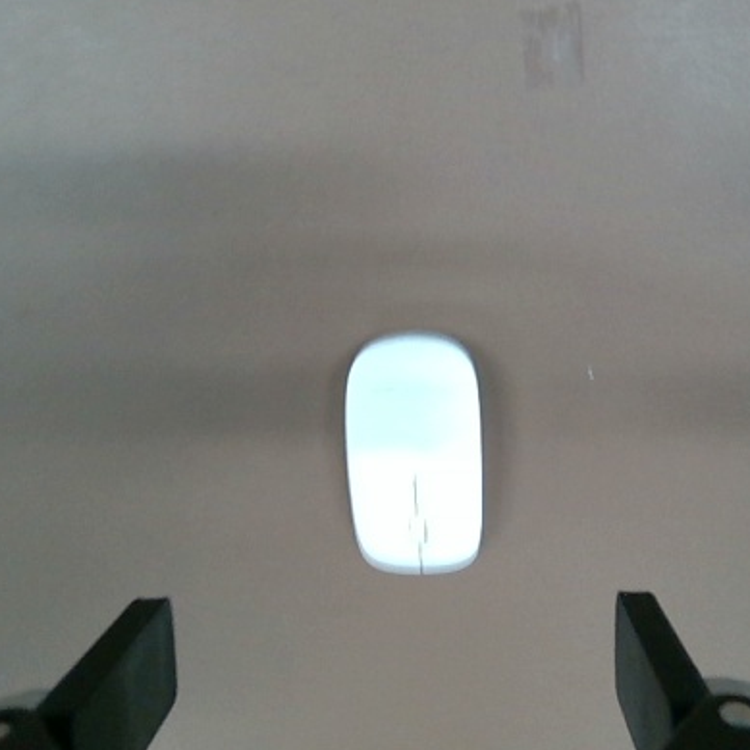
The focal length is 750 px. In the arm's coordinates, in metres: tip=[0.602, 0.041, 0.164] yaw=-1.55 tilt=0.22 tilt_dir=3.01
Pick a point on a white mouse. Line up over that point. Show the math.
White mouse: pixel (411, 386)
Where the gripper would land: (433, 358)
Error right in the image ≈ -0.010 m
Error up in the image ≈ -0.013 m
Image right, in the arm's axes = (cos(yaw), sin(yaw)) = (cos(-1.55), sin(-1.55)) = (0.021, -1.000)
Image up, in the arm's axes = (-sin(yaw), cos(yaw)) = (1.000, 0.021)
Move = error right × image right + error up × image up = -0.010 × (0.021, -1.000) + (-0.013) × (1.000, 0.021) = (-0.013, 0.010) m
New position = tip + move = (0.602, 0.041) + (-0.013, 0.010) = (0.589, 0.051) m
Distance to move = √((-0.013)² + 0.010²) = 0.016 m
Lined up to begin with (within 0.02 m)? 0.016 < 0.02, so yes
